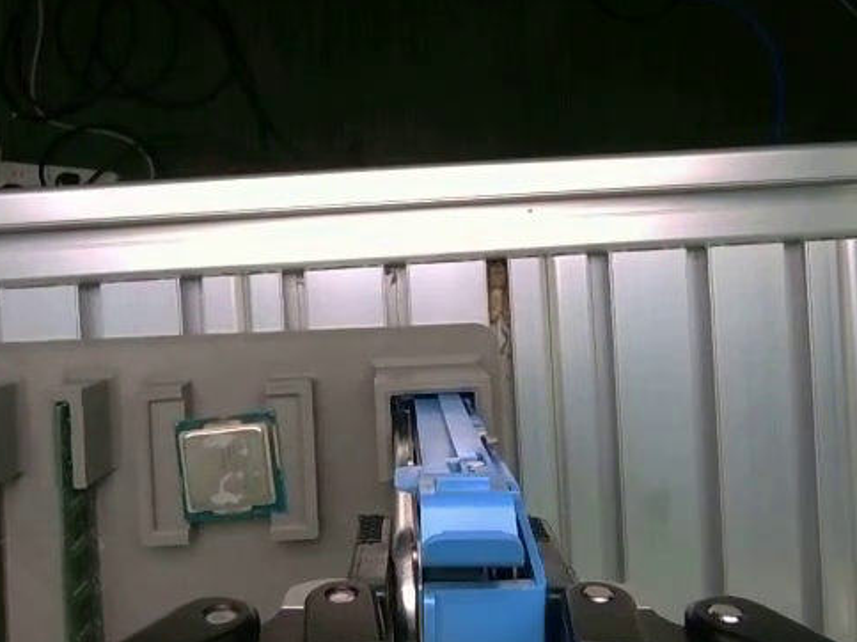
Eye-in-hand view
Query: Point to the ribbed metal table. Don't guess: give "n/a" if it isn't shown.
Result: (737,407)
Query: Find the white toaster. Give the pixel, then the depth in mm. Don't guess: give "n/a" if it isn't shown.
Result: n/a
